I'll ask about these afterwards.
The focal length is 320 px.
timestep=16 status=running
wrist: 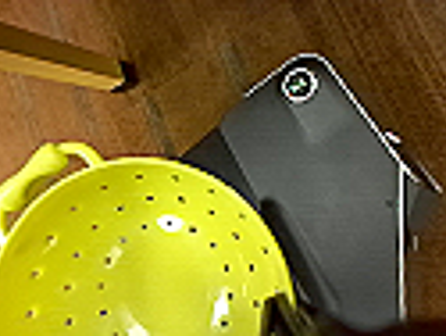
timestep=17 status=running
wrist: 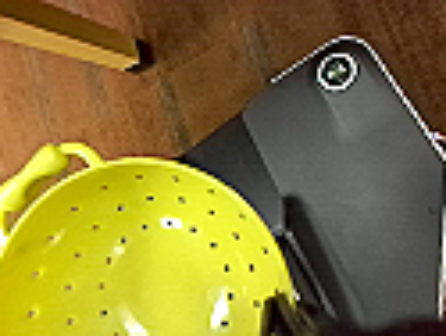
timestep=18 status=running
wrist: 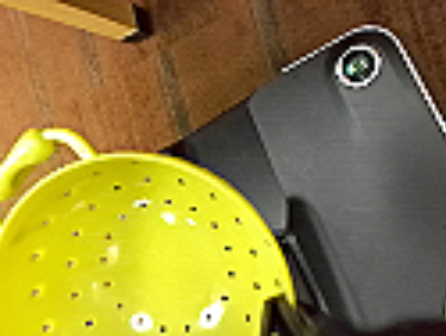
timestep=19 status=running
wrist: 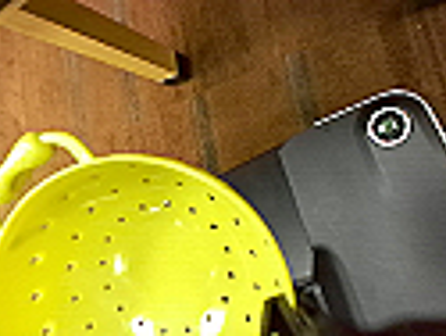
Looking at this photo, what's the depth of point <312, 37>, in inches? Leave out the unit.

30.9

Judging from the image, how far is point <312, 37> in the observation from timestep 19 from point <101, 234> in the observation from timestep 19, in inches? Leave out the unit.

30.1

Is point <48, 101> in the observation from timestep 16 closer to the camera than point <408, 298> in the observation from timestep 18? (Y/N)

N

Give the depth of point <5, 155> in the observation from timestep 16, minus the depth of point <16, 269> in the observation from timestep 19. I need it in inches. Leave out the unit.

52.4

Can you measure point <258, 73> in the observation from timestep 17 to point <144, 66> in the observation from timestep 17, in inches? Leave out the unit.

15.7

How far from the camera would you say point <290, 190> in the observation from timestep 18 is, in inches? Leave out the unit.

18.8

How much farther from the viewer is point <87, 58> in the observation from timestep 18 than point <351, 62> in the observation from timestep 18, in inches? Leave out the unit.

26.4

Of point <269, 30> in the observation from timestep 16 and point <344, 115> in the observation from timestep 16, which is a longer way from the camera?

point <269, 30> in the observation from timestep 16

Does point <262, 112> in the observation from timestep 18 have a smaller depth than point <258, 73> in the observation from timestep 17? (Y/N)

Y

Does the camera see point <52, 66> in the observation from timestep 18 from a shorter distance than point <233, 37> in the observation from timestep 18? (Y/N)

N

